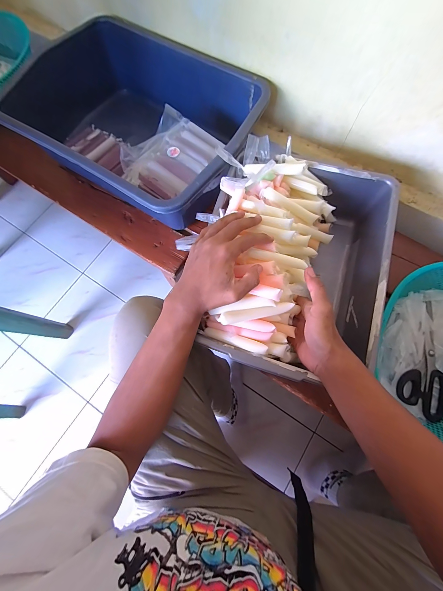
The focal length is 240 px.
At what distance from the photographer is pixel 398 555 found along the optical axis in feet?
1.129

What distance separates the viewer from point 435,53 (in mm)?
357

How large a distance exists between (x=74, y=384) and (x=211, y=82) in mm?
908

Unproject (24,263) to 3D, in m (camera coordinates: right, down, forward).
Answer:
(-0.703, -0.114, 0.871)

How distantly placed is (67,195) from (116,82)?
0.329 meters

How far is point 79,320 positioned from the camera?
0.820 metres

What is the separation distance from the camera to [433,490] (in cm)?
23.1

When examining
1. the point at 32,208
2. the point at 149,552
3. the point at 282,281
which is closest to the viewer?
the point at 149,552

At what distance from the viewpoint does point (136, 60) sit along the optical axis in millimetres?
612

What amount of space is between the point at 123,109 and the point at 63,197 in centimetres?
30.1

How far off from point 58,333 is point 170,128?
663mm

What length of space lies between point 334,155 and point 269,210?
295 mm

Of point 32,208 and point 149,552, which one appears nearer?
point 149,552

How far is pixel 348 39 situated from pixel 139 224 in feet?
1.660

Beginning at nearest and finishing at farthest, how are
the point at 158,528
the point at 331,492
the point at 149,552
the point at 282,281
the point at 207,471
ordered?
the point at 149,552 < the point at 158,528 < the point at 282,281 < the point at 207,471 < the point at 331,492

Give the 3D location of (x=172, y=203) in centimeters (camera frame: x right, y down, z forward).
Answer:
(-8.5, -15.9, 42.1)

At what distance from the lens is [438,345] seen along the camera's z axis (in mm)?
448

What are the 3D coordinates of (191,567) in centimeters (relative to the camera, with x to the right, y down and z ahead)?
(-2.8, 25.6, 23.0)

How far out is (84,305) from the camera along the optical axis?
0.837 m

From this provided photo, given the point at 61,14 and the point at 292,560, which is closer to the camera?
the point at 292,560

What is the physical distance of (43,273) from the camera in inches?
34.26

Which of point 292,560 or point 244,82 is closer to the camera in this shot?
point 292,560

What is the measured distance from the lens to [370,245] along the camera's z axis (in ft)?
1.457
